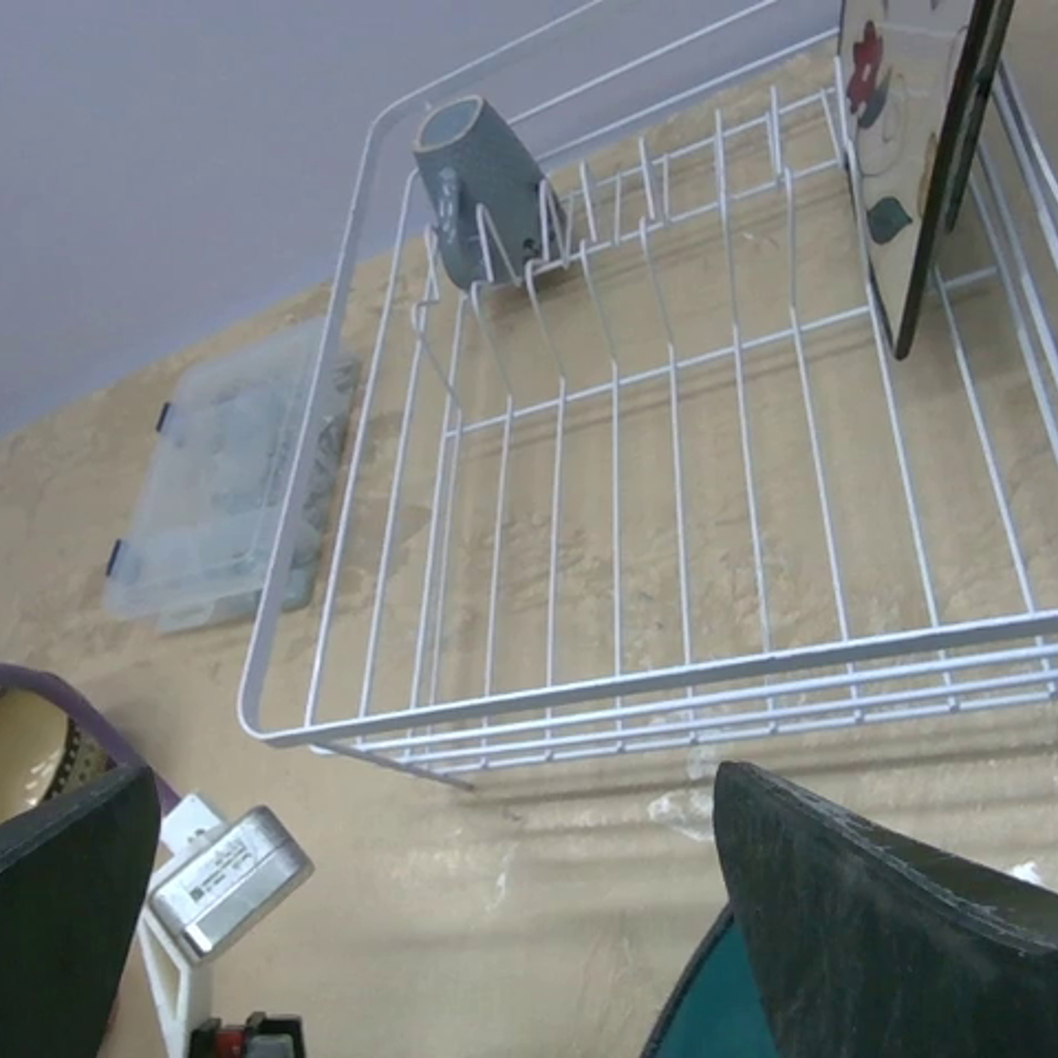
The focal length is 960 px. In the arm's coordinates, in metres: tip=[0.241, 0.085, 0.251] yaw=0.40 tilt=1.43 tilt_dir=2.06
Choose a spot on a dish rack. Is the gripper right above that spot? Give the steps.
Dish rack: pixel (715, 530)
Where the gripper would land: (830, 1044)
Gap right in the image ~ 0.004 m
Gap up in the image ~ 0.211 m
Image right, in the arm's axes = (cos(yaw), sin(yaw)) = (cos(0.40), sin(0.40)) = (0.921, 0.389)
Image up, in the arm's axes = (-sin(yaw), cos(yaw)) = (-0.389, 0.921)
Move = gap right * image right + gap up * image up = 0.004 * (0.921, 0.389) + 0.211 * (-0.389, 0.921) = (-0.078, 0.196) m
Target = tip + move = (0.241, 0.085) + (-0.078, 0.196) = (0.163, 0.281) m
Length of the move = sqrt((-0.078)**2 + 0.196**2) = 0.211 m
Lined up (within 0.02 m)? 0.211 >= 0.02, so no
